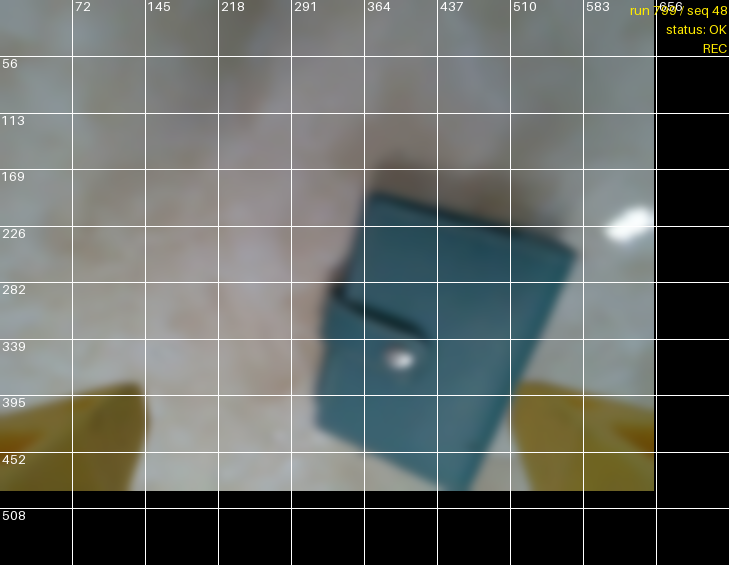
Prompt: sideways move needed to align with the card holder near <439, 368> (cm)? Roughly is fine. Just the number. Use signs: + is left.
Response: -4

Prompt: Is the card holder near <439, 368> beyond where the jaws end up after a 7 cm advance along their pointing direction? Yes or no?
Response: No

